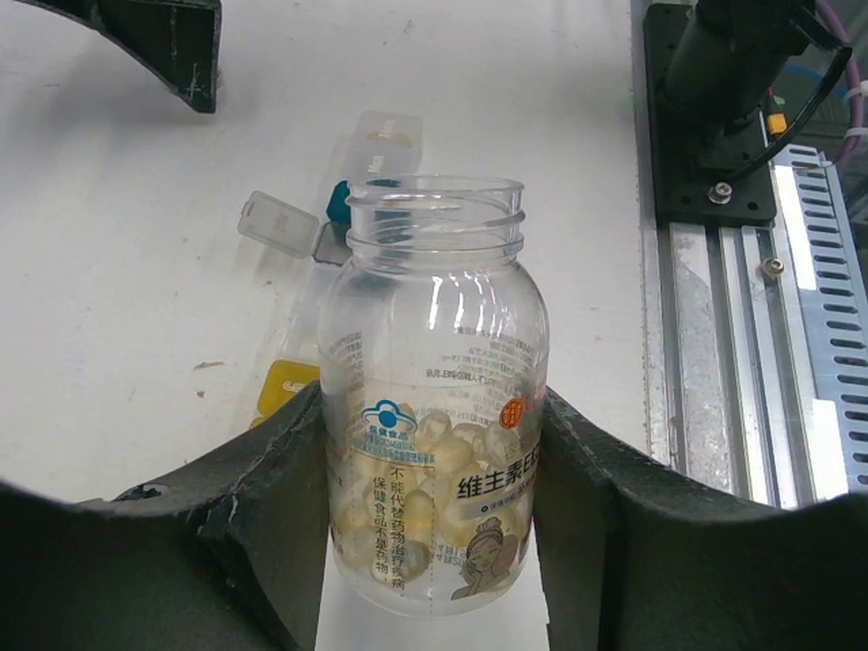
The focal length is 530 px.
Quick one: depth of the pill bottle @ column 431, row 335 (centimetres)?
9.8 centimetres

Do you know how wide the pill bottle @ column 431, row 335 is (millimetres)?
47 millimetres

